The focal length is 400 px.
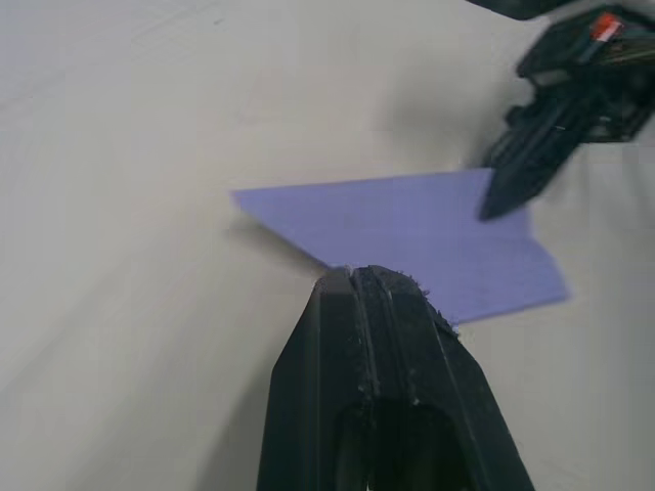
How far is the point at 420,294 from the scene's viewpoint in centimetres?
7.2

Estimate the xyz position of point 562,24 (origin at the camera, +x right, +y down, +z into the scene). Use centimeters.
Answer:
(11.9, -11.2, 20.2)

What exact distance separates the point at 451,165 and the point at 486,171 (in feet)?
0.071

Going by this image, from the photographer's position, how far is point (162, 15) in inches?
12.81

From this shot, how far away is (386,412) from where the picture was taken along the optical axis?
0.187 feet

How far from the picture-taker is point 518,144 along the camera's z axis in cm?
21.5

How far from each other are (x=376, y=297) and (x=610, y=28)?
19.8cm

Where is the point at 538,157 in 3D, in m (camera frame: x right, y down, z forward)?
(0.107, -0.044, 0.203)

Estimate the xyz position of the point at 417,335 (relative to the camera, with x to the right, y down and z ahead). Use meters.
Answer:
(0.014, 0.014, 0.064)

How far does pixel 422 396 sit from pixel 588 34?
0.680 feet

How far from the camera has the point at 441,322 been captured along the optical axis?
7.0 cm

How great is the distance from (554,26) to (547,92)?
34mm

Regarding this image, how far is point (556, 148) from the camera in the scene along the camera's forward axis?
20.2cm

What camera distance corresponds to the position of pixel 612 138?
0.671 feet

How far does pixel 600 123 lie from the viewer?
19.9cm

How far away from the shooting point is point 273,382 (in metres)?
0.065
